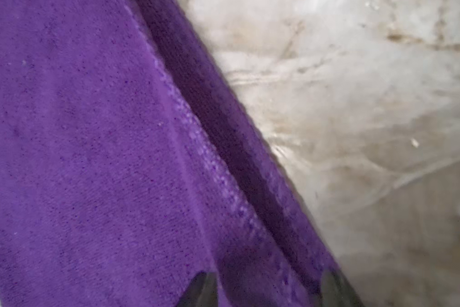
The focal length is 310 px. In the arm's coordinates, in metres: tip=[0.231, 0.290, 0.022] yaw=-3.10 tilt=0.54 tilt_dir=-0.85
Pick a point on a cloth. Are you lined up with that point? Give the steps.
Cloth: at (117, 183)
Spot straight below the gripper: (277, 278)
Gap right in the image: about -0.065 m
Gap up in the image: about 0.023 m
Image right, in the arm's axes = (cos(yaw), sin(yaw)) = (cos(-3.10), sin(-3.10)) = (-0.999, -0.042)
Image up, in the arm's axes = (-sin(yaw), cos(yaw)) = (0.042, -0.999)
Move = gap right * image right + gap up * image up = -0.065 * (-0.999, -0.042) + 0.023 * (0.042, -0.999) = (0.066, -0.020) m
New position = tip + move = (0.231, 0.290) + (0.066, -0.020) = (0.297, 0.270) m
Distance to move = sqrt(0.066^2 + (-0.020)^2) = 0.069 m
Lined up (within 0.02 m)? 0.069 >= 0.02, so no
